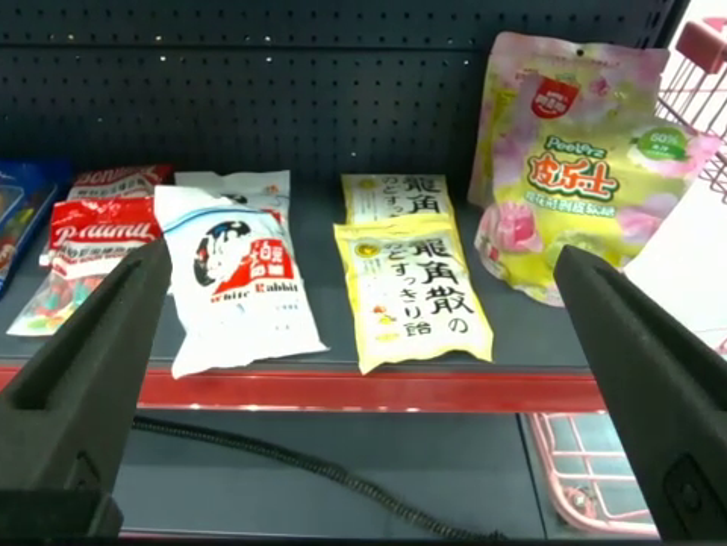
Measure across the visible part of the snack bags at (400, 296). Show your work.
Physical size ~ 12.1 cm
Opposite edges: (352, 305), (470, 283)
Apparent size = sqrt((470 - 352)**2 + (305 - 283)**2) = 120 px
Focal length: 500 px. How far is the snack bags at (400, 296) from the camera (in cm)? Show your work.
Depth = focal length * physical size / apparent size = 500 * 12.1 / 120 = 50.4 cm
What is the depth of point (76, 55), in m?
0.542
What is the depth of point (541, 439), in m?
0.775
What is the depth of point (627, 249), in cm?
44.9
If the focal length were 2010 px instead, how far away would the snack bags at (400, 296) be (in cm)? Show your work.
Depth = focal length * physical size / apparent size = 2010 * 12.1 / 120 = 202.7 cm
